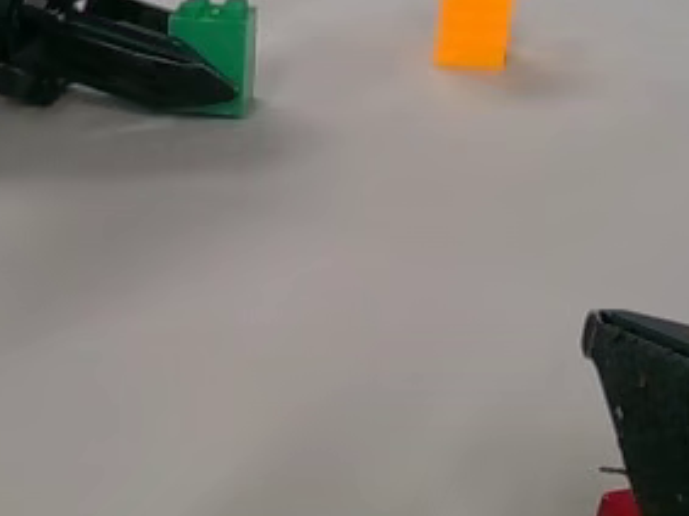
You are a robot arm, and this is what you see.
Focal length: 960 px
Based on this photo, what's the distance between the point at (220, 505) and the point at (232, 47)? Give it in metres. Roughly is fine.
Straight line: 0.22 metres.
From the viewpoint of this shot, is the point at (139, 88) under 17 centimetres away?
no
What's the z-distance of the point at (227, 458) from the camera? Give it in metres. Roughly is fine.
Depth: 0.21 metres.
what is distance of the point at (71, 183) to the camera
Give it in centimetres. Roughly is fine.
Estimated at 33 centimetres.
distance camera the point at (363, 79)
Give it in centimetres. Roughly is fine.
I'd estimate 44 centimetres.
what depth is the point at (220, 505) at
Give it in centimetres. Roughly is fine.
20 centimetres or so.
